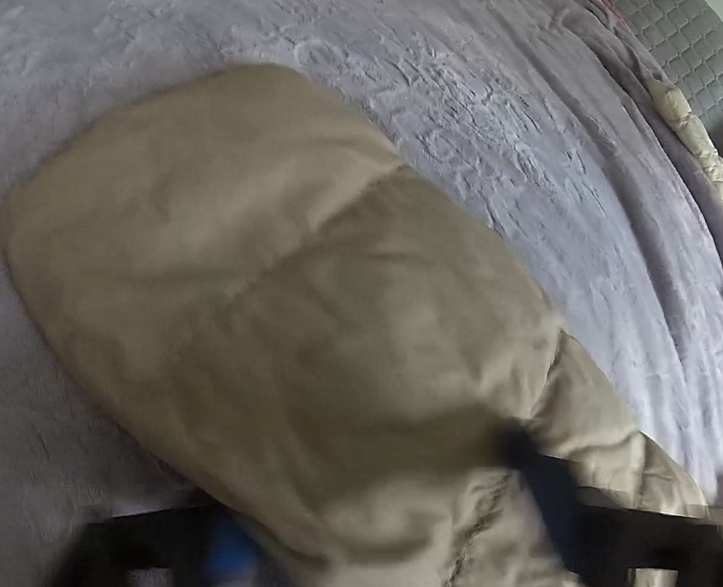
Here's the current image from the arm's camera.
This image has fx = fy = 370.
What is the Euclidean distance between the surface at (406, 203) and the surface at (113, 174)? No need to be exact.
10cm
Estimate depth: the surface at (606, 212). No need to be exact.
25cm
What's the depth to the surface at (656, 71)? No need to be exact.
69cm
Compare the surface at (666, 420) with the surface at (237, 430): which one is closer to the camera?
the surface at (237, 430)
